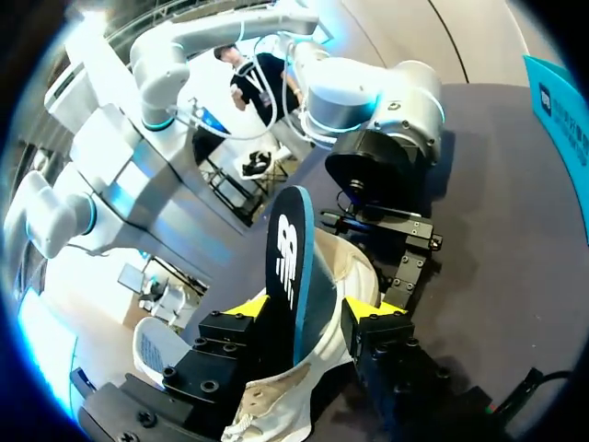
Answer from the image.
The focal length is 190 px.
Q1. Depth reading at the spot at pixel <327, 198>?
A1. About 35.2 cm.

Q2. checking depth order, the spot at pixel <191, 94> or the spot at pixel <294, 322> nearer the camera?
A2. The spot at pixel <294, 322>.

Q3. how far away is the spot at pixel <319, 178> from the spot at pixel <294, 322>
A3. About 35.9 cm.

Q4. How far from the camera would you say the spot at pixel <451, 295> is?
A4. About 13.8 cm.

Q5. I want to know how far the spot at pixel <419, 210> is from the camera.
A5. About 22.0 cm.

